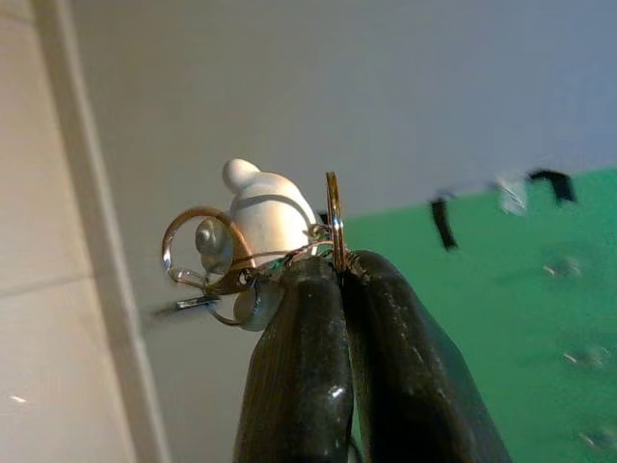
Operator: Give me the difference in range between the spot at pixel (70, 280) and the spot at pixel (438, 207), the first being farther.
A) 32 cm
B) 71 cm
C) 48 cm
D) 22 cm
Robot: A
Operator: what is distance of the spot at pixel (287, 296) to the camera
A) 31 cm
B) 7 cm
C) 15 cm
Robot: B
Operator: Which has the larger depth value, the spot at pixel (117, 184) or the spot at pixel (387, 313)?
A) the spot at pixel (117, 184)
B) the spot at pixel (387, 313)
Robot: A
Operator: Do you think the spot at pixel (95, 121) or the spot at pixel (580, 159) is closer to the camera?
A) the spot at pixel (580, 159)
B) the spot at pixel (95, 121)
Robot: A
